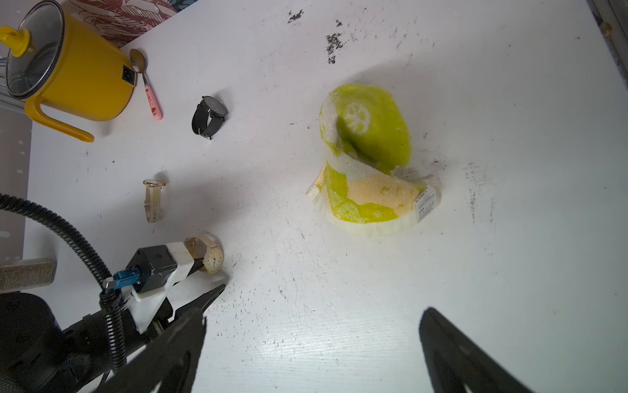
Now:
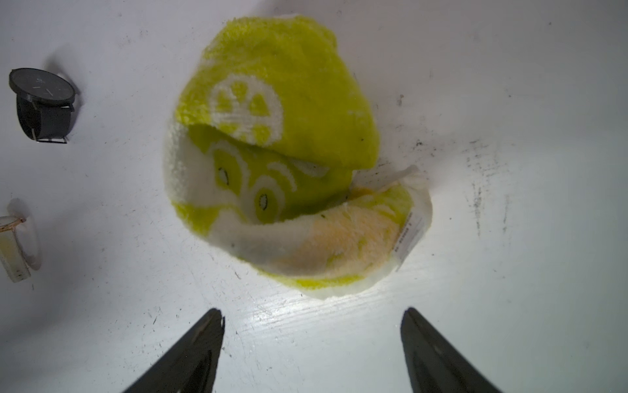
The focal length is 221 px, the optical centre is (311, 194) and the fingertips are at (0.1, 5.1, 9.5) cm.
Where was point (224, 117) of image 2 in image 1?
[350, 116]
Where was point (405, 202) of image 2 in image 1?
[424, 185]
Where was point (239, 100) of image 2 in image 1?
[355, 111]
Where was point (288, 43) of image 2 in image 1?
[374, 95]
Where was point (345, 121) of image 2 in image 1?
[395, 132]
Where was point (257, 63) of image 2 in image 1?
[361, 100]
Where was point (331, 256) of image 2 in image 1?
[383, 187]
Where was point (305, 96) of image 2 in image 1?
[379, 116]
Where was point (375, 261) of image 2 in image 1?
[404, 204]
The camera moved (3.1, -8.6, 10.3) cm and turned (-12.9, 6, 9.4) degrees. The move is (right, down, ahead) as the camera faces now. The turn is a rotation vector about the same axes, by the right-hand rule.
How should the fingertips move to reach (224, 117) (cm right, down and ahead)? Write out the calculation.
Same point in image 1: (350, 116)
Lens distortion: small
With the camera's turn undone = (350, 116) rotated by (12.9, -6, -9.4) degrees = (311, 51)
Parallax in x = 311 - 224 = 87 px
Pixels from centre = 311 - 311 = 0 px
Depth = (focal length × move right - pixels from centre × move ahead) / parallax = (221 × 3.1 - 0 × 10.3) / 87 = (685.1 - 0) / 87 = 685.1 / 87 = 7.9 cm
Right of the camera ≈ -3.1 cm
Down from the camera ≈ -2.5 cm
From the fingertips = (right, down, depth) - fingertips = (-3.1, -2.5, 7.9) - (0.1, 5.1, 9.5) = (-3.2, -7.6, -1.6) cm
Between the fingers? no
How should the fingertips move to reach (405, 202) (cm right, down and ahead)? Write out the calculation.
Same point in image 1: (424, 185)
Lens distortion: small
With the camera's turn undone = (424, 185) rotated by (12.9, -6, -9.4) degrees = (393, 119)
Parallax in y = 119 - 202 = -83 px
Pixels from centre = 119 - 194 = -75 px
Depth = (focal length × move down - pixels from centre × move ahead) / parallax = (221 × (-8.6) - (-75) × 10.3) / (-83) = (-1900.6 - (-772.5)) / (-83) = -1128.1 / (-83) = 13.6 cm
Right of the camera = (x - centre x) × depth / focal length = (405 - 311) × 13.6 / 221 = 5.8 cm
Down from the camera = (y - centre y) × depth / focal length = (202 - 194) × 13.6 / 221 = 0.5 cm
From the fingertips = (right, down, depth) - fingertips = (5.8, 0.5, 13.6) - (0.1, 5.1, 9.5) = (5.7, -4.6, 4.1) cm
Between the fingers? no
